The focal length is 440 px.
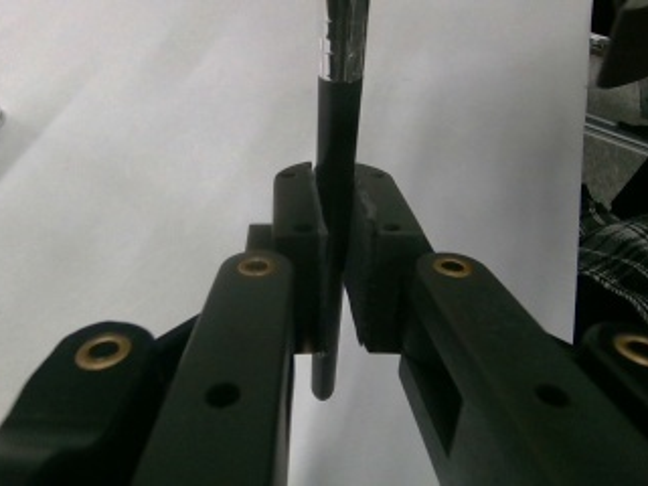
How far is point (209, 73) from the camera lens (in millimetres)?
244

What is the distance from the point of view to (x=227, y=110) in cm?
23.2

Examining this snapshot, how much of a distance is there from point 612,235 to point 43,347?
0.313m

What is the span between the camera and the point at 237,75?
246mm

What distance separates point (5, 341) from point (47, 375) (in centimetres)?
13.4

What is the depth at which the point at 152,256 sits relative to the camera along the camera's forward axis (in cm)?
18.5

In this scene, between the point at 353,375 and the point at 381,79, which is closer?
the point at 353,375

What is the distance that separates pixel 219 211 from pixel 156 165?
1.60 inches

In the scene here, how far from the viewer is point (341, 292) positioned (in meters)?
0.110

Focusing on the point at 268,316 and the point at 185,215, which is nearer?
the point at 268,316

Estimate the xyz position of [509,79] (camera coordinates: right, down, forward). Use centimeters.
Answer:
(11.5, -10.1, 27.7)

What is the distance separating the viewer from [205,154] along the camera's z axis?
216 millimetres

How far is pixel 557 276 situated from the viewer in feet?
0.689

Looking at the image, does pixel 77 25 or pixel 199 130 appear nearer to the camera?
pixel 199 130

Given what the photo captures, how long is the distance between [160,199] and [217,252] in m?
0.038

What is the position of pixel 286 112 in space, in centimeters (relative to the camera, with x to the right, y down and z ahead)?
(-2.1, -7.1, 23.7)

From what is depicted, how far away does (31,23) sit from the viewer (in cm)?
24.5

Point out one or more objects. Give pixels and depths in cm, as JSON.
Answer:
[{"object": "handle", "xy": [335, 203], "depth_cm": 10.0}]
